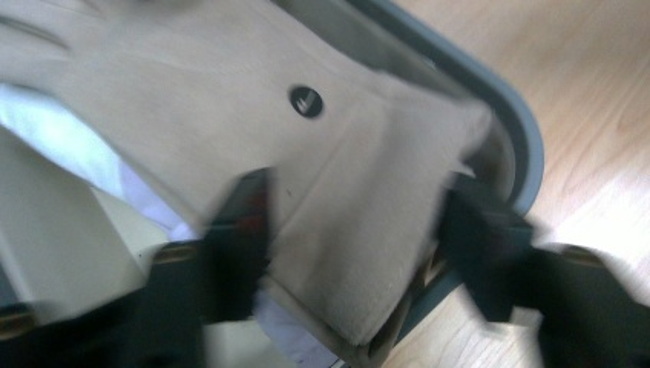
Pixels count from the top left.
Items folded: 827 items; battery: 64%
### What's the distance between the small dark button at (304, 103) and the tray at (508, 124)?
73mm

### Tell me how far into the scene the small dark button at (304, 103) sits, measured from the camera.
127mm

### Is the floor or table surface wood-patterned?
Yes, it is.

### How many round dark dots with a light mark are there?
One.

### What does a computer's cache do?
It keeps frequently used data close at hand so it can be accessed faster.

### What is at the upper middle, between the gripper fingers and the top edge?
It is a piece of beige fabric with a small round dark badge on it.

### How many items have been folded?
827 items

